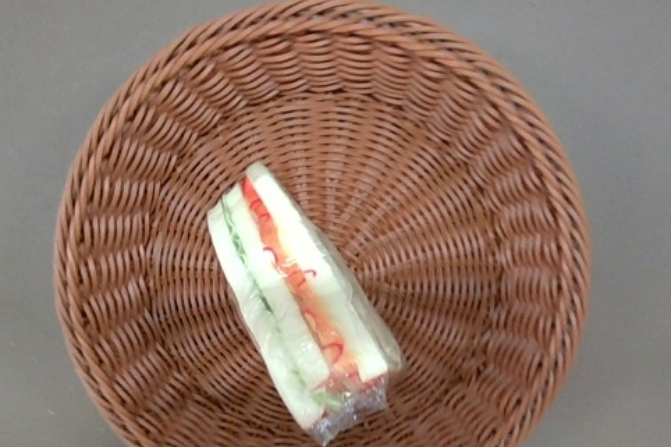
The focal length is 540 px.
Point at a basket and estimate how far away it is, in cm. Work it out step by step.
Location: (401, 135)
Opposite edges: (69, 179), (575, 347)
Size in pixels = √((575 - 69)² + (347 - 179)²) = 533 px
Physical size ≈ 28.8 cm
Depth = focal length × physical size / size in pixels = 540 × 28.8 / 533 = 29.2 cm
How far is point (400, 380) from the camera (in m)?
0.34
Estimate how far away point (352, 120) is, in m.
0.32
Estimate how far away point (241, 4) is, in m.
0.32
